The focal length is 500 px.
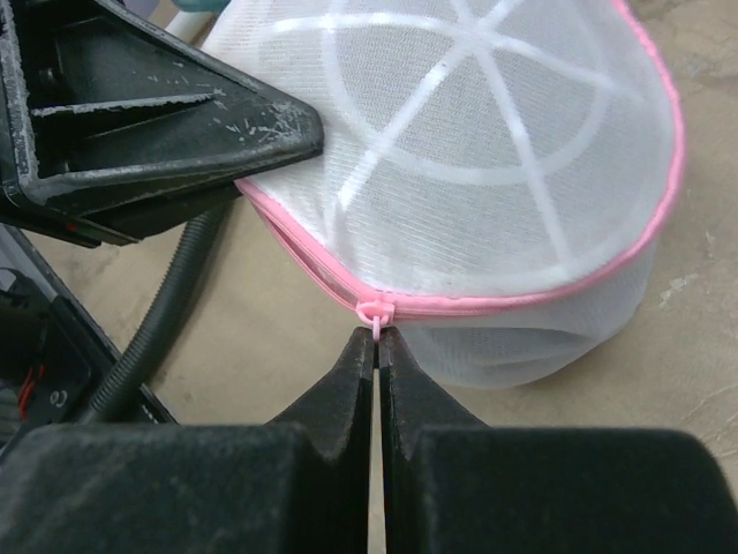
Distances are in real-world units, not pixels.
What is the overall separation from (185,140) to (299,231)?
0.04m

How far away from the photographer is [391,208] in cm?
14.1

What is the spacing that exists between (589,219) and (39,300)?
0.51 m

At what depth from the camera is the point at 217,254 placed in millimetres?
405

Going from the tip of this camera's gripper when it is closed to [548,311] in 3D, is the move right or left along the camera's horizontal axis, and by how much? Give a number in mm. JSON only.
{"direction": "right", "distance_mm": 51}

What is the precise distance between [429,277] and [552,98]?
0.06m

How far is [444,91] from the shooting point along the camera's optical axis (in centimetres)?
14.3

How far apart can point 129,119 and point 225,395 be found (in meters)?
0.24

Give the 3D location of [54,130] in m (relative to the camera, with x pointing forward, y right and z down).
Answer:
(0.143, -0.088, -0.041)

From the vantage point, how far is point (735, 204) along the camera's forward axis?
0.781ft

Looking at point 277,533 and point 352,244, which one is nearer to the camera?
point 277,533

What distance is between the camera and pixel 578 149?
14.1cm

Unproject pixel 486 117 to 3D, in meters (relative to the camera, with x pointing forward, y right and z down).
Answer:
(0.141, 0.033, -0.045)

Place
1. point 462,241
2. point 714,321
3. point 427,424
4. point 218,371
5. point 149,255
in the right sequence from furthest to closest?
point 149,255, point 218,371, point 714,321, point 462,241, point 427,424

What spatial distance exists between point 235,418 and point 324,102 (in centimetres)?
24.9

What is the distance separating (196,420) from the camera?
0.35 metres

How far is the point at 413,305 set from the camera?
0.14 metres

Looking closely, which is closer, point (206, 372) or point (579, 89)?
point (579, 89)

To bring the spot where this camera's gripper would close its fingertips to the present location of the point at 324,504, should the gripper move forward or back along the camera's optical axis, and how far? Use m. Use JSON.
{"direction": "back", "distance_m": 0.103}

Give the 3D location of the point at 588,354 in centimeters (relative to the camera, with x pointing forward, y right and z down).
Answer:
(24.5, 10.9, 3.9)

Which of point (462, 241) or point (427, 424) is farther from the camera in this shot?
point (462, 241)

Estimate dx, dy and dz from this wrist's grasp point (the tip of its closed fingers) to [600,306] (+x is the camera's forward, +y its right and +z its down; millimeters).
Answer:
(9, 72, -8)

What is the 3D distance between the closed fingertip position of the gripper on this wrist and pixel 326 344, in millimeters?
177

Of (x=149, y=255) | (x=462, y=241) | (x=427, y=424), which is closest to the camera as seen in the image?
(x=427, y=424)

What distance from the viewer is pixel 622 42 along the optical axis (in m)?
0.15

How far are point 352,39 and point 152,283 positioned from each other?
344 millimetres

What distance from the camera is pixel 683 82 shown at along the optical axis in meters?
0.27
